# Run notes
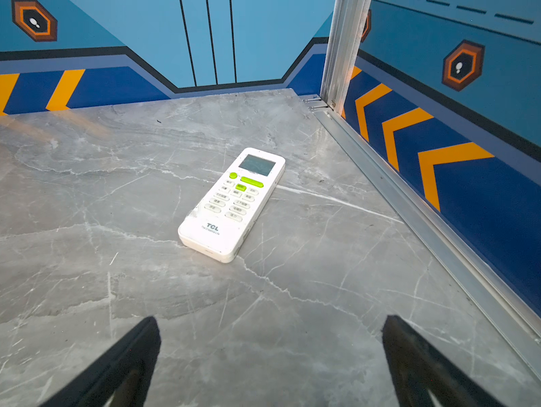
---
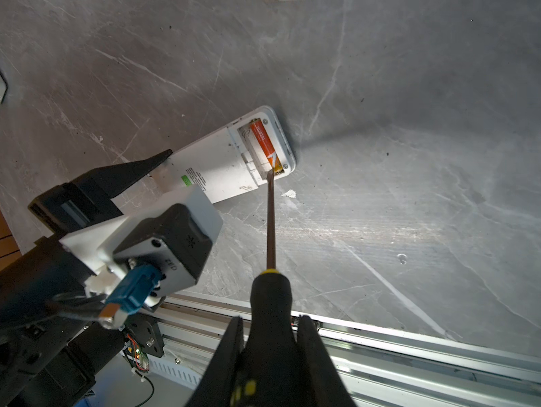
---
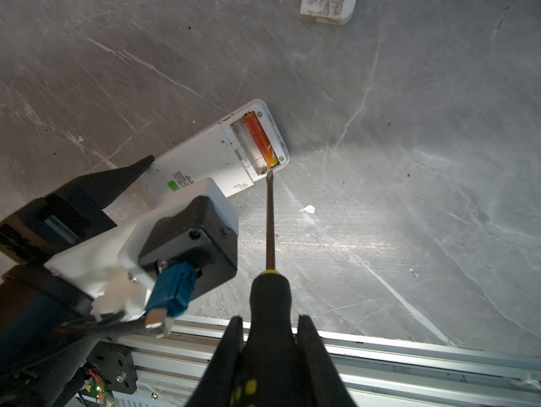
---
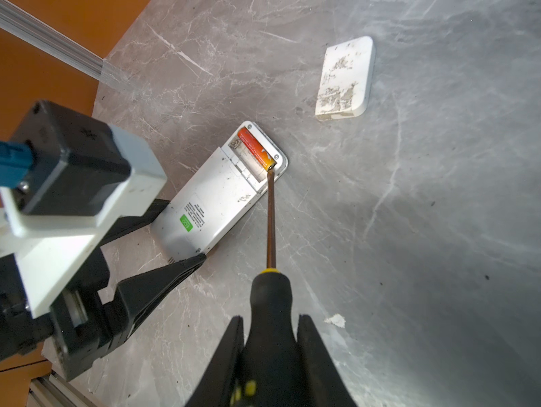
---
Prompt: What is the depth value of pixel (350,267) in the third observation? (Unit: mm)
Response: The depth is 209 millimetres.

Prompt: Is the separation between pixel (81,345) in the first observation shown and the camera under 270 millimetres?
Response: Yes.

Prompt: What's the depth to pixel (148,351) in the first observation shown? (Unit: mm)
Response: Depth: 89 millimetres.

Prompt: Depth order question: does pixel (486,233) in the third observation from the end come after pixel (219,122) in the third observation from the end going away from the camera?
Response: No.

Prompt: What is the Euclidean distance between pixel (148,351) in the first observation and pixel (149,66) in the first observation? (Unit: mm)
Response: About 407 millimetres apart.

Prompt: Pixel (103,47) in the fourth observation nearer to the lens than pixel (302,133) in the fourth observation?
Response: No.

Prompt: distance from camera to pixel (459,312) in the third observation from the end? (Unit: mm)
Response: I'd say 180 millimetres.

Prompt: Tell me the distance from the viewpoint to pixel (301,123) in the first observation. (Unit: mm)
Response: I'd estimate 360 millimetres.

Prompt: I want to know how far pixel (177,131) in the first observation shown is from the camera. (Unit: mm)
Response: It's 333 millimetres away.

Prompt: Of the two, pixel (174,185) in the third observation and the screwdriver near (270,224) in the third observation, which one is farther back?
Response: Pixel (174,185) in the third observation.

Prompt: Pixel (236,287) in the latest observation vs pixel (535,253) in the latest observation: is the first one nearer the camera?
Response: No.

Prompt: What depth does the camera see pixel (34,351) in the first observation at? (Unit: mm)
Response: 155 millimetres from the camera.

